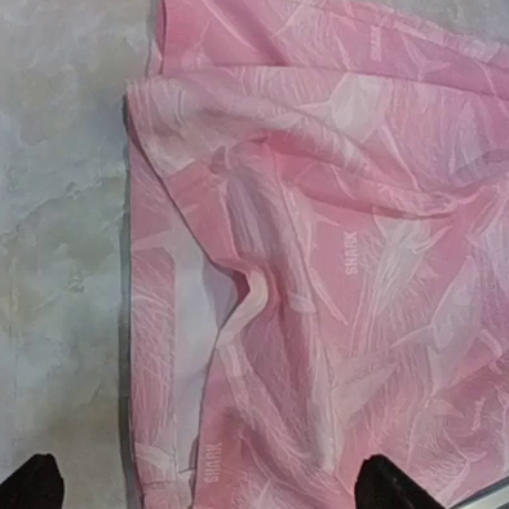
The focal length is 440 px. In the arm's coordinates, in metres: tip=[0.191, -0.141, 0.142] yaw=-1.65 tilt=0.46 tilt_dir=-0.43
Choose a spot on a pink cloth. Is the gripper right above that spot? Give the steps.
Pink cloth: at (395, 191)
Where the gripper would land: (165, 354)
Offset right in the picture ≈ 0.134 m
Offset up in the picture ≈ 0.091 m
Picture right, in the arm's axes = (cos(yaw), sin(yaw)) = (cos(-1.65), sin(-1.65)) = (-0.079, -0.997)
Picture up, in the arm's axes = (-sin(yaw), cos(yaw)) = (0.997, -0.079)
Move = offset right × picture right + offset up × picture up = 0.134 × (-0.079, -0.997) + 0.091 × (0.997, -0.079) = (0.080, -0.141) m
Target = tip + move = (0.191, -0.141) + (0.080, -0.141) = (0.271, -0.282) m
Distance to move = √(0.080² + (-0.141)²) = 0.162 m
Lined up (within 0.02 m)? 0.162 ≥ 0.02, so no
